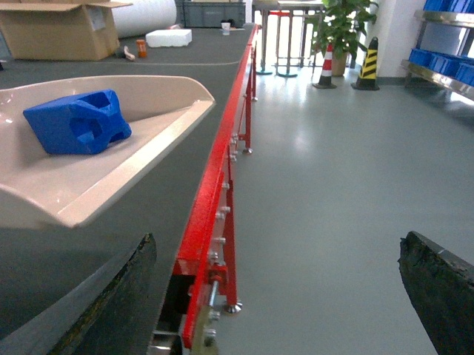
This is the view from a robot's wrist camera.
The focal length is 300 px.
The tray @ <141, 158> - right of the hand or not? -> no
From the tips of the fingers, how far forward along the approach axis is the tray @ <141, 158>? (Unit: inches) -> 4.7 in
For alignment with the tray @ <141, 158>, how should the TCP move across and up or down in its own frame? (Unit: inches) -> left 3.4 in, then down 0.9 in
